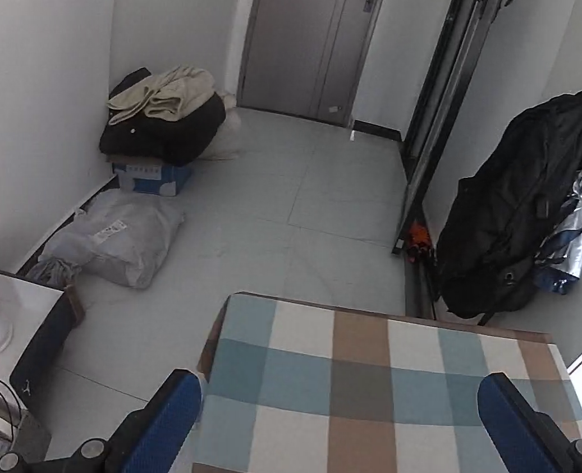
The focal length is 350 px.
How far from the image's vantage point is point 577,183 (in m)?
0.400

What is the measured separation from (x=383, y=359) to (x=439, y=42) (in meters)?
2.097

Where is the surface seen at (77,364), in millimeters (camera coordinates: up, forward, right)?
(-281, 677, -527)

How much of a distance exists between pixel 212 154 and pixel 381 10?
1.482m

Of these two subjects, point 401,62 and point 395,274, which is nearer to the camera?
point 395,274

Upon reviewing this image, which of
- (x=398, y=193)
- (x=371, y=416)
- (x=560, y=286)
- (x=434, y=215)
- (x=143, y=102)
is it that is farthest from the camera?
(x=398, y=193)

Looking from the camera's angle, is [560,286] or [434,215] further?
[434,215]

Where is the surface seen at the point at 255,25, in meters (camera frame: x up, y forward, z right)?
(1.490, 2.109, -0.292)

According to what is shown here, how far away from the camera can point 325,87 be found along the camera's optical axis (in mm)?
2296

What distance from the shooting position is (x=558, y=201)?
0.424m

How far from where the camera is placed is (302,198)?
4.745ft

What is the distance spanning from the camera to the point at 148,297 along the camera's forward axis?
0.886 metres

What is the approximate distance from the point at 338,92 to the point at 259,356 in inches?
91.09

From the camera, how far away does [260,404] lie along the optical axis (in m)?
0.271

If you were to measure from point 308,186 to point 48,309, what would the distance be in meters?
1.195

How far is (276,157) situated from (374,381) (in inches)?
61.01

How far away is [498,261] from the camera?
49.9 centimetres

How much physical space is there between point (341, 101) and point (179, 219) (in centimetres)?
170.0

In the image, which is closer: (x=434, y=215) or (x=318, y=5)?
(x=434, y=215)

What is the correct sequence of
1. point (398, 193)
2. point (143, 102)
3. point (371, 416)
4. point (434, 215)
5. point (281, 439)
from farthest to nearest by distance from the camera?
point (398, 193) > point (434, 215) > point (143, 102) > point (371, 416) > point (281, 439)

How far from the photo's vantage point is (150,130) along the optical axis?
1019mm

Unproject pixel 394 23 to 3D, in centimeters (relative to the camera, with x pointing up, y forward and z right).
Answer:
(144.4, 191.4, 62.2)

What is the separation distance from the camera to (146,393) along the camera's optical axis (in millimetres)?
663
